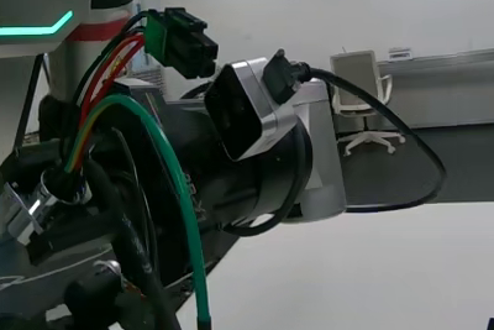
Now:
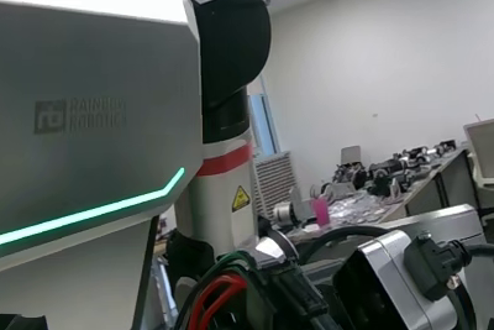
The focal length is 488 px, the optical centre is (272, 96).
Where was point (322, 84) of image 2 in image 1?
[202, 0]
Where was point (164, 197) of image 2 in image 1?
[51, 35]
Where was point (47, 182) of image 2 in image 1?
out of view
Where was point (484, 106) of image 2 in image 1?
[351, 40]
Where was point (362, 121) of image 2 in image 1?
[237, 42]
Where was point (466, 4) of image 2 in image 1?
out of view
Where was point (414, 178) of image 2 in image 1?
hidden
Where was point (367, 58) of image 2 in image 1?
out of view
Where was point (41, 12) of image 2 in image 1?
out of view
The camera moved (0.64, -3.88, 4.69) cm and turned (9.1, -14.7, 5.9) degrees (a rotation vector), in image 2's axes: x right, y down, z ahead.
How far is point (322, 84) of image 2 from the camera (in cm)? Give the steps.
Match in image 1: (202, 0)
Lens distortion: small
With the camera's turn undone = (202, 0) rotated by (-9.1, 14.7, -5.9) degrees = (323, 80)
Parallax in y = 80 - 84 = -4 px, too small to triangulate
Estimated depth ≈ 530.4 cm
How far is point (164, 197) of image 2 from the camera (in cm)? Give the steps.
Match in image 1: (51, 35)
Lens distortion: small
With the camera's turn undone = (51, 35) rotated by (-9.1, 14.7, -5.9) degrees = (189, 130)
Parallax in y = 130 - 197 = -67 px
Pixels from centre = 130 - 96 = 34 px
Depth = (focal length * move down - pixels from centre * move ahead) / parallax = (488 * (-3.88) - 34 * 4.69) / (-67) = (-1893.44 - 159.46) / (-67) = -2052.9 / (-67) = 30.6 cm
